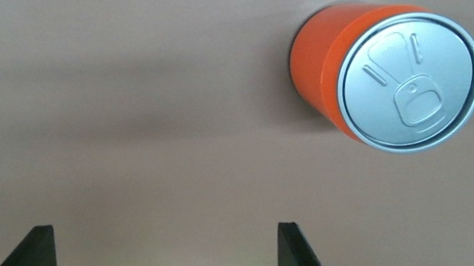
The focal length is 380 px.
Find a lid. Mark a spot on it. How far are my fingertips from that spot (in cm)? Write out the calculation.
Where the fingertips would meet: pixel (167, 229), depth: about 16.4 cm
Lid: pixel (409, 84), depth: about 43.1 cm
Forward = object depth - fingertip depth = 43.1 - 16.4 = 26.7 cm
Right of the fingertips: about 26.1 cm
Down from the fingertips: about -6.8 cm
Distance = sqrt(forward^2 + right^2 + down^2) = sqrt(26.7^2 + 26.1^2 + (-6.8)^2) = 38.0 cm
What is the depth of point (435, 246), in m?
0.70
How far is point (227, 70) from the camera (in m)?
0.64
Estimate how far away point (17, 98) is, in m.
0.66
